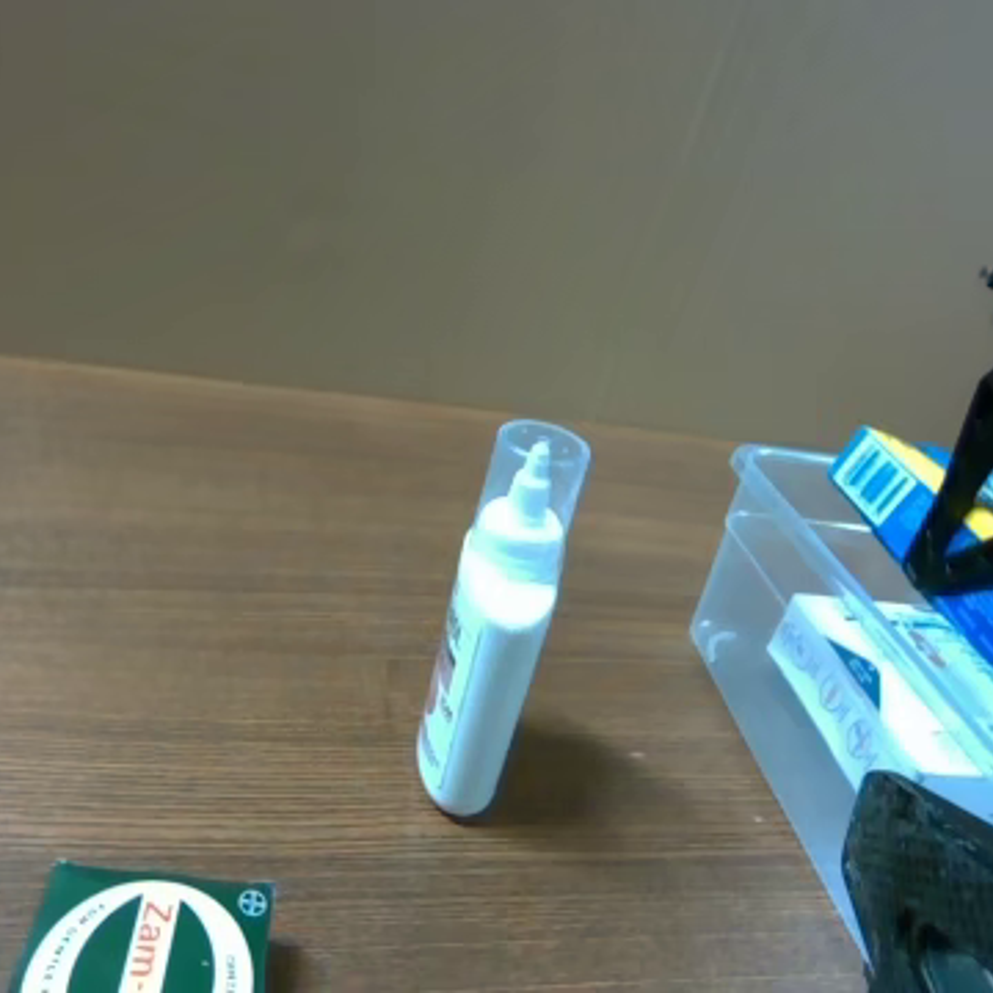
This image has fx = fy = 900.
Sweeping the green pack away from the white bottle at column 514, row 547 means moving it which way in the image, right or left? left
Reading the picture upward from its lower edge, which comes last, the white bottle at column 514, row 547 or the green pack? the white bottle
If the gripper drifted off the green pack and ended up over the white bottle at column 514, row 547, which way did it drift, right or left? right
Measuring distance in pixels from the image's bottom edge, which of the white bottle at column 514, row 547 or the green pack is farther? the white bottle
